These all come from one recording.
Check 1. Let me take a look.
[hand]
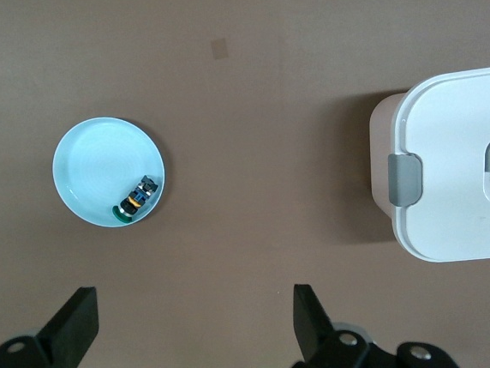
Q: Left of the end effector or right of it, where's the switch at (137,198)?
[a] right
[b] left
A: b
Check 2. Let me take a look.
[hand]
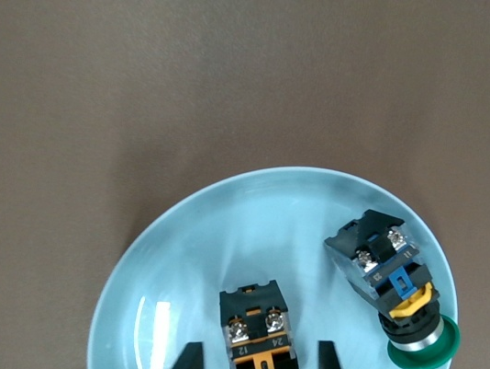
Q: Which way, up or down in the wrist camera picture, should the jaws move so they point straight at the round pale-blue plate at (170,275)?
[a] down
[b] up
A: b
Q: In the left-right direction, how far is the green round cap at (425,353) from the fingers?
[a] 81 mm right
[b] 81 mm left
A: a
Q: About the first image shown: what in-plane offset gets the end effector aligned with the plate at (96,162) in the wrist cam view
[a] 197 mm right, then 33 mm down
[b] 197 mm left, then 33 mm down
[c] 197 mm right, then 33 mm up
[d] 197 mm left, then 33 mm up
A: d
